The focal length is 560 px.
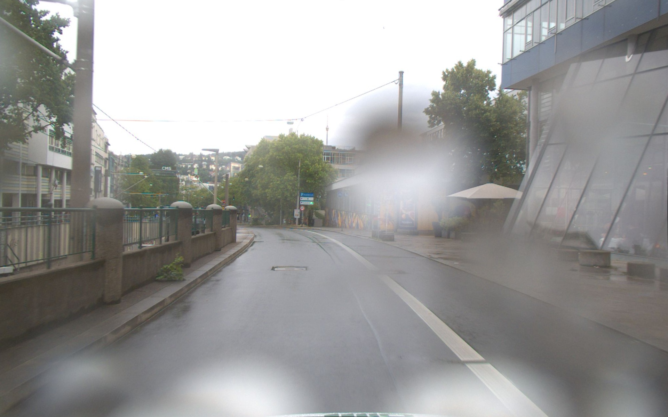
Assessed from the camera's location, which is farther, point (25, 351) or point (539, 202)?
point (539, 202)

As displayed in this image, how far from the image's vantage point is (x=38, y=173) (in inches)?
2254

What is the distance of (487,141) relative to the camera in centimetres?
3985

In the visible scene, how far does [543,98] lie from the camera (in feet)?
93.8

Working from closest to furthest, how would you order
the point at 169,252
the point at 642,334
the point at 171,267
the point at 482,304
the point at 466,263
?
1. the point at 642,334
2. the point at 482,304
3. the point at 171,267
4. the point at 169,252
5. the point at 466,263

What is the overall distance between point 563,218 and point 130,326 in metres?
18.0

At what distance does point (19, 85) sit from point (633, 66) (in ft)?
112

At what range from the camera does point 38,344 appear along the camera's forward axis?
5.61m

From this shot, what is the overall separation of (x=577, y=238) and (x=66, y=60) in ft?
57.3

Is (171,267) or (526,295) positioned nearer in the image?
(526,295)

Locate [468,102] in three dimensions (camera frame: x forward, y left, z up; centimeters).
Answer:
(4025, -922, 704)

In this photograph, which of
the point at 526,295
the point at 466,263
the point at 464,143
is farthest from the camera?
the point at 464,143

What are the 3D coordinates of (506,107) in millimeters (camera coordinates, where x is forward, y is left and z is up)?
(37979, -11296, 6275)

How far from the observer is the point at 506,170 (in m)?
37.2

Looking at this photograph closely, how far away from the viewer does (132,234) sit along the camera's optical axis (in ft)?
29.8

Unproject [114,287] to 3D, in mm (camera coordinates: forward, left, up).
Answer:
(7778, 3107, -1094)

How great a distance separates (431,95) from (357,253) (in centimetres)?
2208

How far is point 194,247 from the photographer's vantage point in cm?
1376

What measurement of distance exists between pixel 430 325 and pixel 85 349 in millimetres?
4062

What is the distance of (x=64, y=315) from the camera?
6.42 metres

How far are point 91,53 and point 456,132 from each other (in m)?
35.0

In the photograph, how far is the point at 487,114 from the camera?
121ft

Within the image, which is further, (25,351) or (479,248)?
(479,248)
